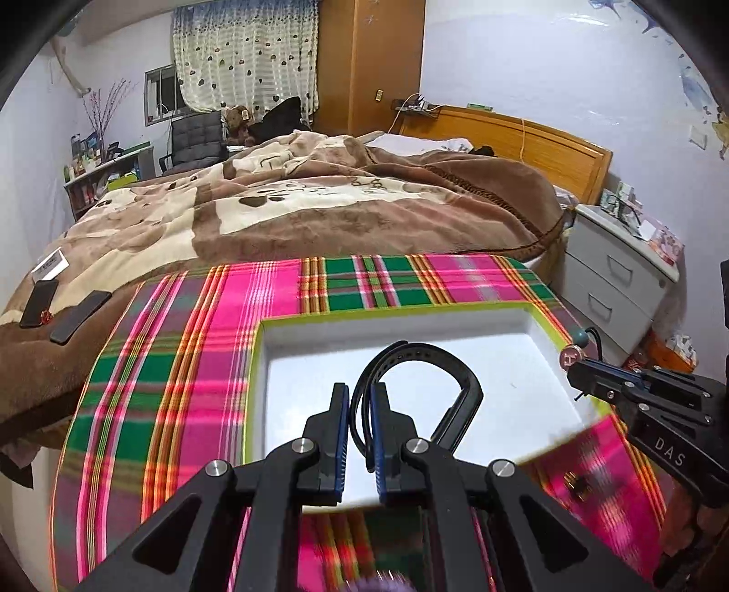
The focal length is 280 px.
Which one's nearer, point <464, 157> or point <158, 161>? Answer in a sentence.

When point <464, 157> and point <158, 161> are compared by distance to the camera, the closer is point <464, 157>.

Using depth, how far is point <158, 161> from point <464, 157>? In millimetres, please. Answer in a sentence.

Point <158, 161> and point <464, 157> are 2287 mm apart.

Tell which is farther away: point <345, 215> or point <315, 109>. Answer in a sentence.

When point <345, 215> and point <315, 109> are compared by camera distance, the farther is point <315, 109>.

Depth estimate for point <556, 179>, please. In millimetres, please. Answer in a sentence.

Judging by eye, point <556, 179> is 915 mm from the camera.

